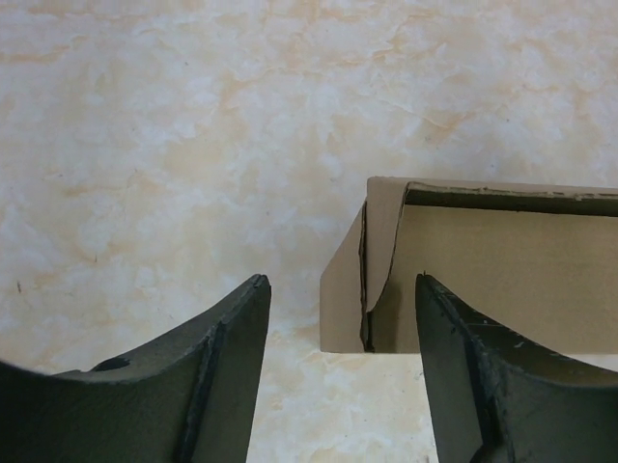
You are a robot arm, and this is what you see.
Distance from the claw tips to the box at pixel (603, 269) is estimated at 114 mm.
